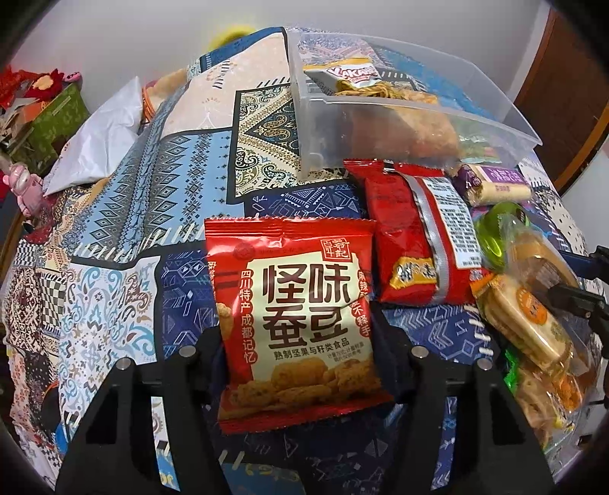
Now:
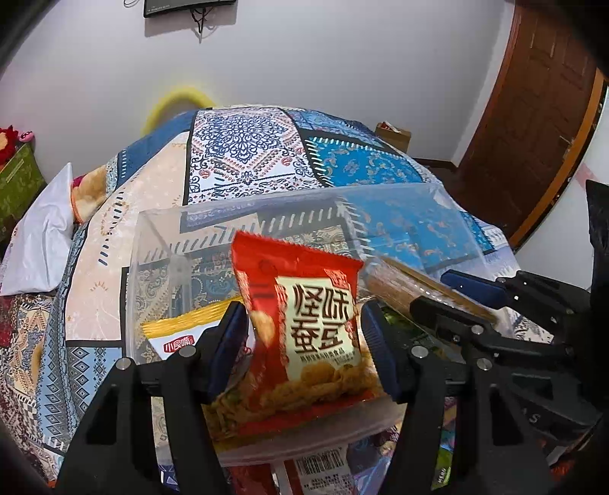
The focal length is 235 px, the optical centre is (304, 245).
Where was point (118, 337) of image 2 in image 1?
[229, 125]
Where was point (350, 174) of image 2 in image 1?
hidden
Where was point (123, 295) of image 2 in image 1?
[237, 104]
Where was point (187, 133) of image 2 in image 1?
[279, 33]
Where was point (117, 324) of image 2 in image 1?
[230, 118]
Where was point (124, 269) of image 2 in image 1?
[238, 91]
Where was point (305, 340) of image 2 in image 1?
moved
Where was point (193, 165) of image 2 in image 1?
[291, 47]
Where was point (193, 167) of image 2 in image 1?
[292, 48]
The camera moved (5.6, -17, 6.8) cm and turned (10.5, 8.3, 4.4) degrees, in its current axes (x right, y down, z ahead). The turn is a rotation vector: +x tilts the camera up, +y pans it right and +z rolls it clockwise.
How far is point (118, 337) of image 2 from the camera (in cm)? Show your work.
Match in image 1: (229, 125)
Lens distortion: too large to triangulate
Estimated depth ≈ 15.7 cm
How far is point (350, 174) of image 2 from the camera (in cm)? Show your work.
Match in image 1: hidden, so can't triangulate
Estimated depth ≈ 32.9 cm
